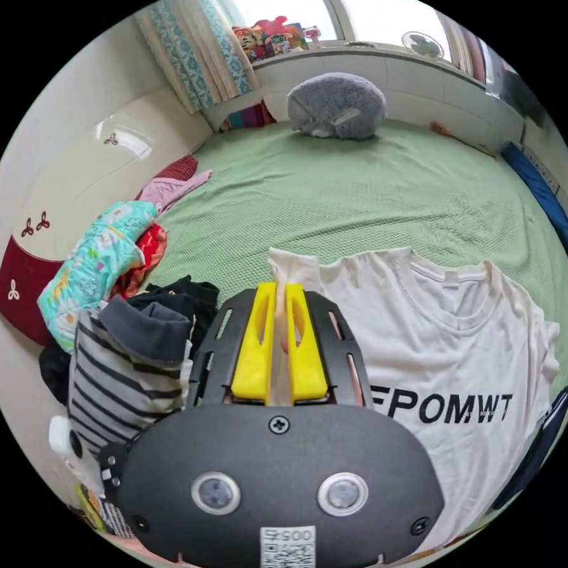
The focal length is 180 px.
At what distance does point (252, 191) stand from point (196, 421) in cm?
51.0

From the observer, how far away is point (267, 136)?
69.4 cm

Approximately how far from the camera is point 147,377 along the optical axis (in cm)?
13.8

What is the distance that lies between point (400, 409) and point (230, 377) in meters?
0.226

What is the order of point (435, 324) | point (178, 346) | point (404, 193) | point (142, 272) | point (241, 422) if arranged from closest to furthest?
point (241, 422)
point (178, 346)
point (435, 324)
point (404, 193)
point (142, 272)

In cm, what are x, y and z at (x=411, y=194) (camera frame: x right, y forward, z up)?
(30.0, 32.1, 21.5)

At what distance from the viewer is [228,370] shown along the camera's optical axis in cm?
6.4

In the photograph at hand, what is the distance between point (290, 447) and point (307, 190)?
447mm

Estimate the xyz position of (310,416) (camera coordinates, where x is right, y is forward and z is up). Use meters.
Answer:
(0.008, 0.045, -0.041)

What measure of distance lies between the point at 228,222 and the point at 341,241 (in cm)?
27.7

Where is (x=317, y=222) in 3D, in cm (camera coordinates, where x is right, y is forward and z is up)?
(6.4, 32.6, 11.9)

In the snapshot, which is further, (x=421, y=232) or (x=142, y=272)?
(x=142, y=272)

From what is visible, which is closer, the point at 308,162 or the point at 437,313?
the point at 437,313

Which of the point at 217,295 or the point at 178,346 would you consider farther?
the point at 217,295

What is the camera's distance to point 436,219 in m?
0.272

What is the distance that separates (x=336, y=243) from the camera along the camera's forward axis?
0.958 ft

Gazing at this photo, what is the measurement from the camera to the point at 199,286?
26.3 cm

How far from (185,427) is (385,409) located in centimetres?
23.0

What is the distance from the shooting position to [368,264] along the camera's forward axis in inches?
9.75

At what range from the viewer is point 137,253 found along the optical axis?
1.283ft

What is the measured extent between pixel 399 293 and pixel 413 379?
119 millimetres

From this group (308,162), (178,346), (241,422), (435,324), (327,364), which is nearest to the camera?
(241,422)

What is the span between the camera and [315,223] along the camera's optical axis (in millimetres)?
326
